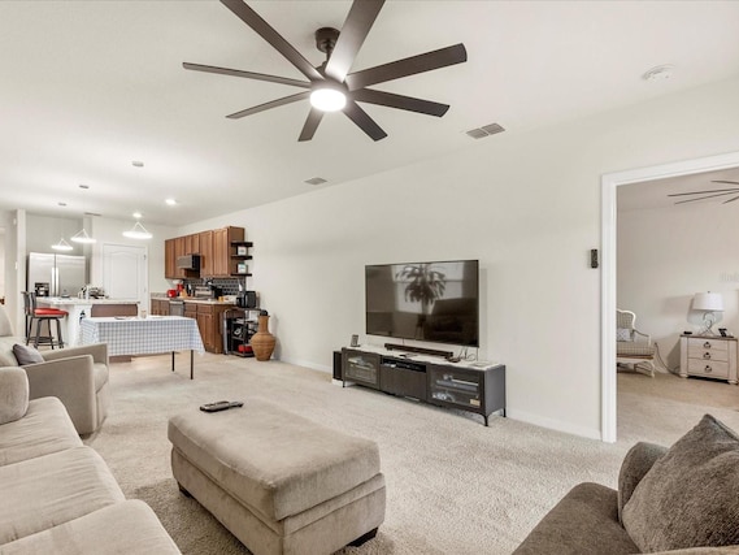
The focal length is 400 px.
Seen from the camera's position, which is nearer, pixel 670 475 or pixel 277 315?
pixel 670 475

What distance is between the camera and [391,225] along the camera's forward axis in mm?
4914

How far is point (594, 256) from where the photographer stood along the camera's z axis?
3.35m

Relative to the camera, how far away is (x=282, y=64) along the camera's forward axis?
2.59 m

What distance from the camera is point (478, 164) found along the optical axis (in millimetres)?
4101

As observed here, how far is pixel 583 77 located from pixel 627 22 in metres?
0.55

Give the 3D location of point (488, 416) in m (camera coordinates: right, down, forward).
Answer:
(1.09, 1.28, 3.73)

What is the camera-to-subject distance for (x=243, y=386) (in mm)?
4725

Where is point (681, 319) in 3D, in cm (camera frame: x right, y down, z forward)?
(453, 61, 603)

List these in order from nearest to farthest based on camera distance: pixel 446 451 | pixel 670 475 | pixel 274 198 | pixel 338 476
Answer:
pixel 670 475
pixel 338 476
pixel 446 451
pixel 274 198

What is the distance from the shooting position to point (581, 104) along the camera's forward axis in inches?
125

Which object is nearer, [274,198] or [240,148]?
[240,148]

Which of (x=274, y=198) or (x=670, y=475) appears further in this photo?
(x=274, y=198)

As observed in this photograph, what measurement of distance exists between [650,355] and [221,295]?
7325 millimetres

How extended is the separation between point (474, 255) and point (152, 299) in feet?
25.9

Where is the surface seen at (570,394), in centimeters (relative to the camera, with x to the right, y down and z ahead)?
(170, 99, 348)

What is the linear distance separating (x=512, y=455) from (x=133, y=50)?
12.1ft

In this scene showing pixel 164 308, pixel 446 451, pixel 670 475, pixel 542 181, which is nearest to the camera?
pixel 670 475

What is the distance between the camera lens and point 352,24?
1.70m

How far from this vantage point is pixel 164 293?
9.26m

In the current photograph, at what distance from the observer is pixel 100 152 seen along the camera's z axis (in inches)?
165

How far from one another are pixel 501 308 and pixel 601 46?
7.36 ft

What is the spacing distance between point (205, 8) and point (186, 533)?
2.64m
